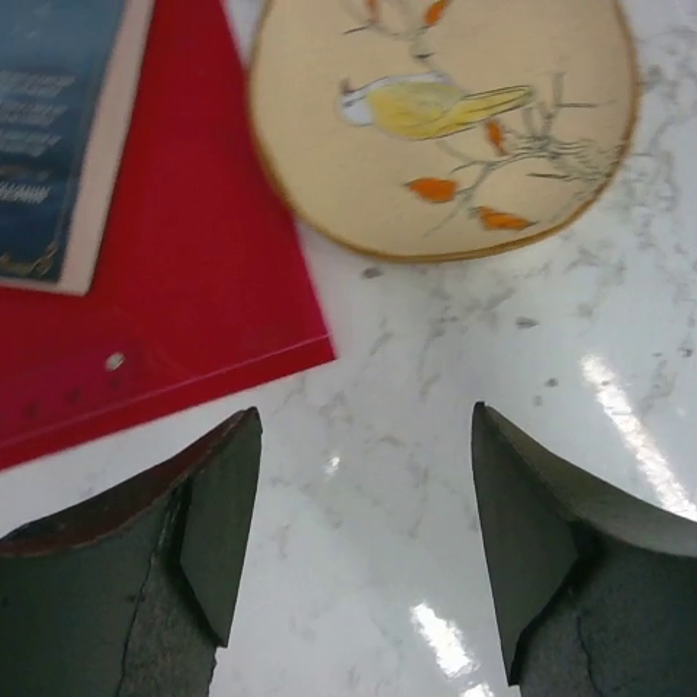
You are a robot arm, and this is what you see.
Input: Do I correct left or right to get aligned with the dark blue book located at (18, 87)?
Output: Left.
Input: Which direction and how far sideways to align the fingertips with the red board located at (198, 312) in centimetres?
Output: Left by 9.0 cm.
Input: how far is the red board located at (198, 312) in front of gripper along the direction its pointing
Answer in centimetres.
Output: 12.9 cm.
